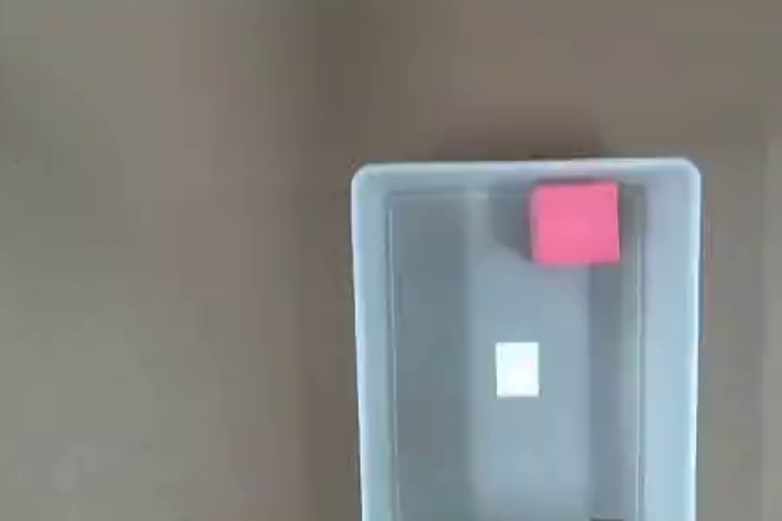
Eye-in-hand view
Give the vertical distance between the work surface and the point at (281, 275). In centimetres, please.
Its height is 0.0 centimetres.
